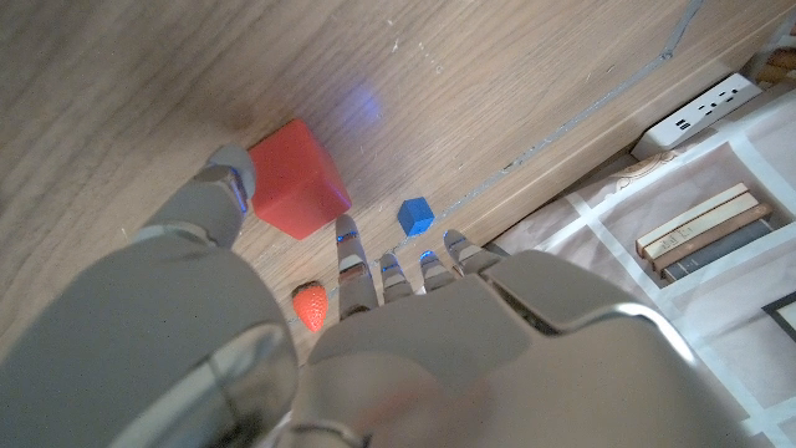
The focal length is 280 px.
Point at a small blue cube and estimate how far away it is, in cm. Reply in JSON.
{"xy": [417, 217], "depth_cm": 27.4}
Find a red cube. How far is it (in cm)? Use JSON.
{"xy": [296, 181], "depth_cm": 14.0}
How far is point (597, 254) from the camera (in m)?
0.468
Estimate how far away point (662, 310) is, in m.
0.418
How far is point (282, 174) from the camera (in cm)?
14.3
